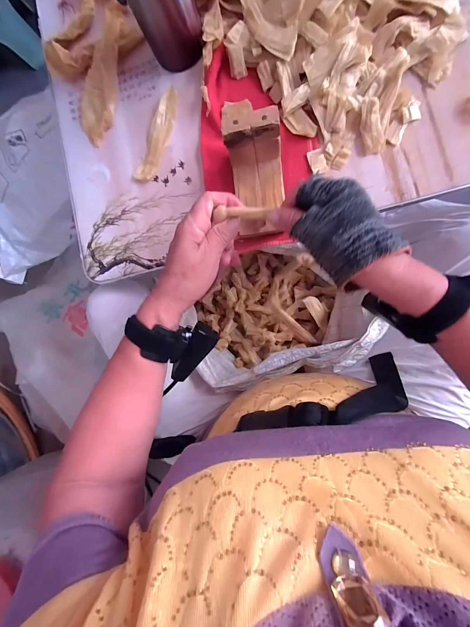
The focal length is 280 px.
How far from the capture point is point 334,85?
1.064 ft

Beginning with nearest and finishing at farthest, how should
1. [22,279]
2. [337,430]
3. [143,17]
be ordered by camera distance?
[337,430]
[143,17]
[22,279]

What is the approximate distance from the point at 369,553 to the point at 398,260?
0.648 ft

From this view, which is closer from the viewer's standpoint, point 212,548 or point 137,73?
point 212,548

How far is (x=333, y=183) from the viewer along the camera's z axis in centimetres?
23.7

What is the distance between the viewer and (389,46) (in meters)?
0.33

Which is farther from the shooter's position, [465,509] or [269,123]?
[269,123]

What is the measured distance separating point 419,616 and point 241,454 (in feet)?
0.38

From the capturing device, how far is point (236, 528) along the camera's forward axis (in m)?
0.16

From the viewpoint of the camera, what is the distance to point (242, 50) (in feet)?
1.14

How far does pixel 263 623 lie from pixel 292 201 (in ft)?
0.93

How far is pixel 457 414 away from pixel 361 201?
1.034ft

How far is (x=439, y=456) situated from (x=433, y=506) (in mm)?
37

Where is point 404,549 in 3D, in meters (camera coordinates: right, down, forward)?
(0.084, 0.116, 0.139)

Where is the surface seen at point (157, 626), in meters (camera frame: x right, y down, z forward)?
(-0.036, 0.146, 0.132)

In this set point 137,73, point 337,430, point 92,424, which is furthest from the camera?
point 137,73

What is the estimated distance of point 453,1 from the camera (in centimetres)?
31.6

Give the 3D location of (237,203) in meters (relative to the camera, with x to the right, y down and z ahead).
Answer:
(0.002, -0.114, 0.293)

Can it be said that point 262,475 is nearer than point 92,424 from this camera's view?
Yes

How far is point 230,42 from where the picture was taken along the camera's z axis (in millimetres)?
347

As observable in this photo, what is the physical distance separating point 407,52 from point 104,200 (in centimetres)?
41.8

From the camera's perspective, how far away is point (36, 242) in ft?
2.39

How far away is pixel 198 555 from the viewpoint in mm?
157
